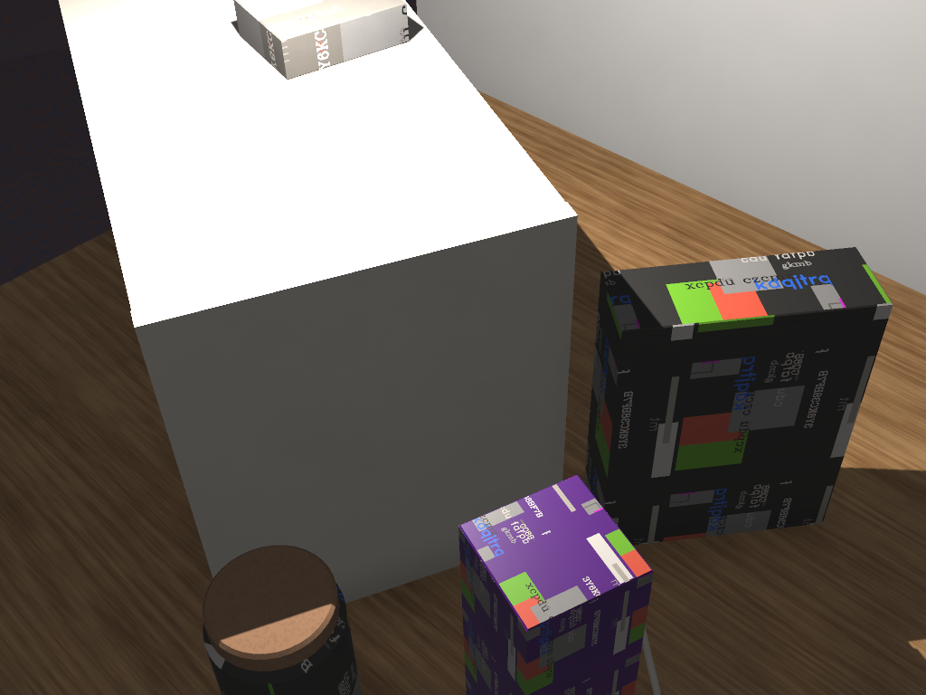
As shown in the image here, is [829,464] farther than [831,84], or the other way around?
[831,84]

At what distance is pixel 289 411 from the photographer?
595 mm

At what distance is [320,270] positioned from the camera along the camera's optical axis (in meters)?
0.550

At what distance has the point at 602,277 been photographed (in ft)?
2.144

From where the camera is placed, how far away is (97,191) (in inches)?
101.11

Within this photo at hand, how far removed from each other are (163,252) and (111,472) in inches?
12.38

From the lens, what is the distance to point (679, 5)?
97.8cm

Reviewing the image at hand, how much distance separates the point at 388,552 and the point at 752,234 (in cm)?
51.3

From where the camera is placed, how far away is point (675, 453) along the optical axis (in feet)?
2.280

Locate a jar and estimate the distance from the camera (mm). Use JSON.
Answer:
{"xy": [278, 626], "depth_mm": 548}

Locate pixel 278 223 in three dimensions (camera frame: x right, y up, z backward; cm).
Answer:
(-10.1, 6.7, -58.2)

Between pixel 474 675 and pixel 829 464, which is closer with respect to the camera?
pixel 474 675

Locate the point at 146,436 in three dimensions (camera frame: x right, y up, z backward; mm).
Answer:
(-252, -71, -848)

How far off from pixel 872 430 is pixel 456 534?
34.7 cm

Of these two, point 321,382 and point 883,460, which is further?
point 883,460

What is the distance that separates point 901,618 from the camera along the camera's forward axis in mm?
709

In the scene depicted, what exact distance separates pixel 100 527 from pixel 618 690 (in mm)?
413

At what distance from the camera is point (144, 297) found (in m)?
0.539
